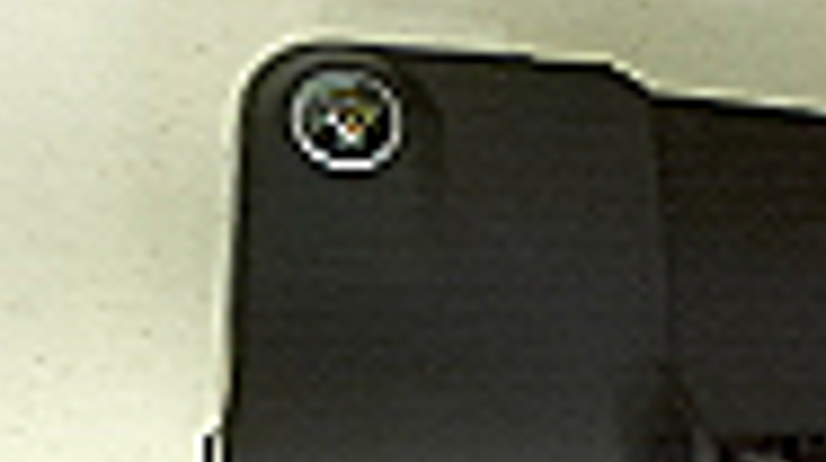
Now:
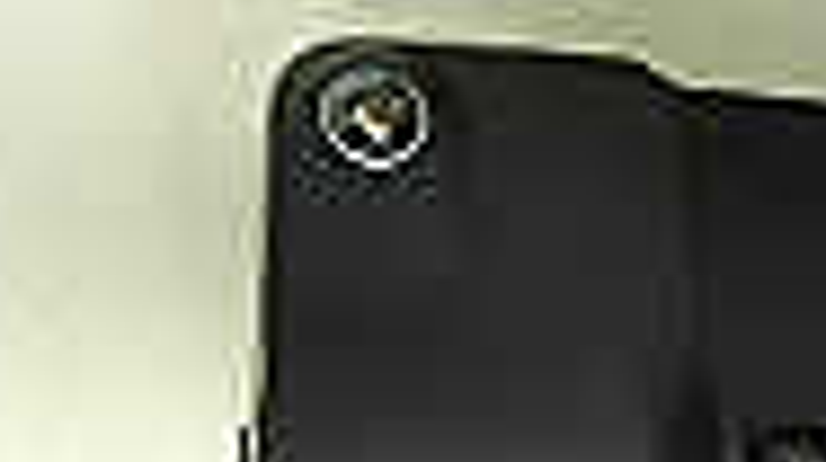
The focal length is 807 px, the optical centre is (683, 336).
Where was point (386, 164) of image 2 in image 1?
[358, 167]
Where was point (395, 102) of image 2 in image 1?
[368, 104]
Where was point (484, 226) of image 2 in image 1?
[456, 232]
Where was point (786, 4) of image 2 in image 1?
[766, 12]
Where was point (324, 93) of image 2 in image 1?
[297, 94]
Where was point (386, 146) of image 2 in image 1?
[359, 148]
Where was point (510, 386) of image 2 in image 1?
[482, 393]
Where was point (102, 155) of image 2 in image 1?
[71, 156]
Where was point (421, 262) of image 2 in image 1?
[393, 267]
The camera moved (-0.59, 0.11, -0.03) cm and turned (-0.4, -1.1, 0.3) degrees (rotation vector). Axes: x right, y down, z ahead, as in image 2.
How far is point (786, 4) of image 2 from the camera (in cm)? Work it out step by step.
Same point in image 1: (766, 12)
Lens distortion: small
Corrected for the turn = (766, 12) rotated by (0.4, 1.1, -0.3) degrees = (780, 4)
Shift in x = 780 - 786 = -6 px, too small to triangulate
Depth by eye ~ 86.7 cm
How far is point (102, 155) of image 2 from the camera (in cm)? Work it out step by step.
Same point in image 1: (71, 156)
Lens distortion: small
Corrected for the turn = (71, 156) rotated by (0.4, 1.1, -0.3) degrees = (93, 156)
Shift in x = 93 - 102 = -9 px, too small to triangulate
Depth by eye ~ 63.1 cm
